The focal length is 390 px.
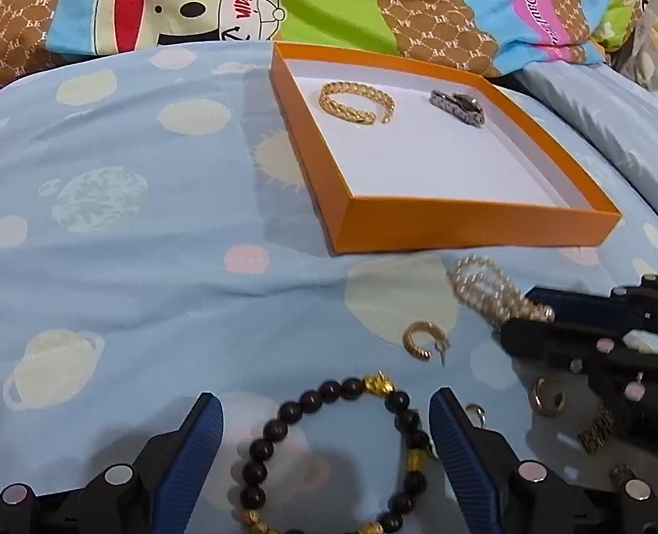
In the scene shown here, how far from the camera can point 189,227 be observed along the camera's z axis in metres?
0.168

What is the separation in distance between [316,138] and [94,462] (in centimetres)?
16.6

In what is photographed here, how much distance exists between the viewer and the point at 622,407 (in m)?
0.088

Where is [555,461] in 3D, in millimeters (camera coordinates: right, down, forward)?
(94, 78, 126)

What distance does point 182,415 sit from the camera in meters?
0.116

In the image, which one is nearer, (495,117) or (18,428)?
(18,428)

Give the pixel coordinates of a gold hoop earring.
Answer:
(423,340)

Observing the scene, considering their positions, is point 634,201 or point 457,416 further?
point 634,201

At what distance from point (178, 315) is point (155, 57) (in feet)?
0.893

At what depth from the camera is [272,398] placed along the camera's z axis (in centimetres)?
12.6

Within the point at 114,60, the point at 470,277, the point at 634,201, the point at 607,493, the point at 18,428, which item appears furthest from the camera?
the point at 634,201

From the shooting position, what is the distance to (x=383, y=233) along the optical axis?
0.168 meters

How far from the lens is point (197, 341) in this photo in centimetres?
13.4

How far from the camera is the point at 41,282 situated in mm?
133

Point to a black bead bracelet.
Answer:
(336, 465)

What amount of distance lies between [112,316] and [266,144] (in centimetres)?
13.6

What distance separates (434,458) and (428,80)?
1.052 feet

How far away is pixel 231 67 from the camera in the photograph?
0.938 feet

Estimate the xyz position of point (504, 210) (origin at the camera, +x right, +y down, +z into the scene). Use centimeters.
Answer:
(8.6, -2.8, 17.6)
